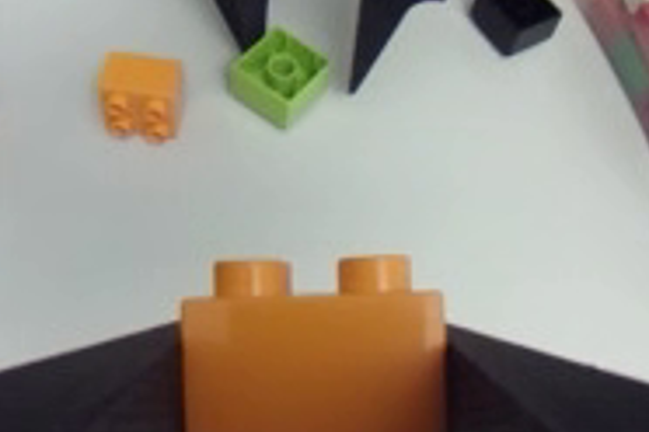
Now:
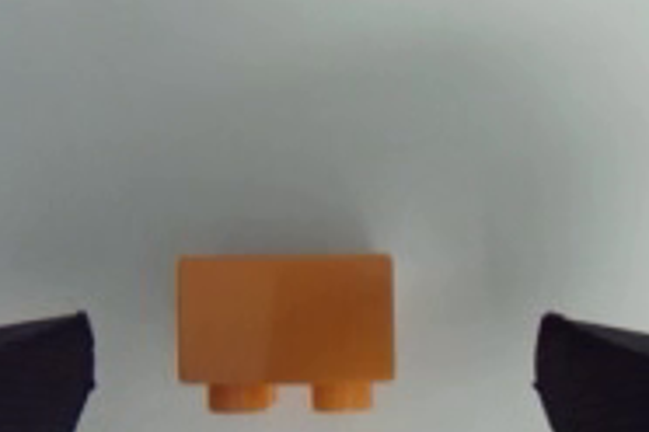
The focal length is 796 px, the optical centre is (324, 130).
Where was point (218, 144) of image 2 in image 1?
[134, 54]
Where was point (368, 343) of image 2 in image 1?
[174, 103]
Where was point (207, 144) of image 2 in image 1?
[130, 53]
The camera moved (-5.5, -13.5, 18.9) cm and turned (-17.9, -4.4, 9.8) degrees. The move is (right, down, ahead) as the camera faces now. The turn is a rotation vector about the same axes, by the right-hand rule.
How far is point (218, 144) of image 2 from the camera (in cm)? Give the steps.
In image 1: (134, 54)
Lens distortion: small
With the camera's turn undone = (134, 54) rotated by (17.9, 4.4, -9.8) degrees = (153, -177)
Parallax in y = -177 − 144 = -321 px
Pixels from centre = -177 − 130 = -307 px
Depth = (focal length × move down − pixels from centre × move ahead) ÷ parallax = (796 × (-13.5) − (-307) × 18.9) ÷ (-321) = (-10746 − (-5802.3)) ÷ (-321) = -4943.7 ÷ (-321) = 15.4 cm
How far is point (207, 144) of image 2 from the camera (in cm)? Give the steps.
In image 1: (130, 53)
Lens distortion: small
With the camera's turn undone = (130, 53) rotated by (17.9, 4.4, -9.8) degrees = (149, -177)
Parallax in y = -177 − 144 = -321 px
Pixels from centre = -177 − 130 = -307 px
Depth = (focal length × move down − pixels from centre × move ahead) ÷ parallax = (796 × (-13.5) − (-307) × 18.9) ÷ (-321) = (-10746 − (-5802.3)) ÷ (-321) = -4943.7 ÷ (-321) = 15.4 cm
